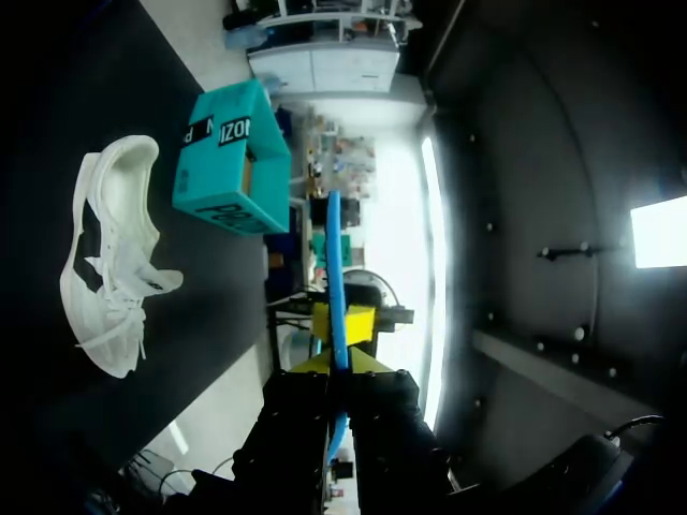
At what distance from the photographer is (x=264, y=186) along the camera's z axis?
716 mm

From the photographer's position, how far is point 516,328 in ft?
7.10

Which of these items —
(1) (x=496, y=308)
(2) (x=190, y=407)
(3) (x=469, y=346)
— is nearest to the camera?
(2) (x=190, y=407)

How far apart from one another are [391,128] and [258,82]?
12.250 ft

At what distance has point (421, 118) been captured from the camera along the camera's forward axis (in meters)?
3.12

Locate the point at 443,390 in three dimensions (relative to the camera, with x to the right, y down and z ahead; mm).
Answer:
(1588, 2022, 2938)

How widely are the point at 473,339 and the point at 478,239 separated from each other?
146.8 centimetres

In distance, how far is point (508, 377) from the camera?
2162 mm

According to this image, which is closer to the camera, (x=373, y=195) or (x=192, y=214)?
(x=192, y=214)

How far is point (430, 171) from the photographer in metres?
2.92

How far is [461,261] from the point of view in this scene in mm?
2978

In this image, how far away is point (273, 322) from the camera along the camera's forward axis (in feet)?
9.48

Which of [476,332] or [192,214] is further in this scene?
[476,332]

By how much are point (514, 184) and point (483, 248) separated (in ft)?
3.65

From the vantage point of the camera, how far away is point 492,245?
2.74 m

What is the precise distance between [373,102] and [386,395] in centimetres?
365.3

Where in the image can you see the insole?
[335, 258]

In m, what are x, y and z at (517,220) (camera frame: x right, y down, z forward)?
(2.146, -0.522, 2.155)
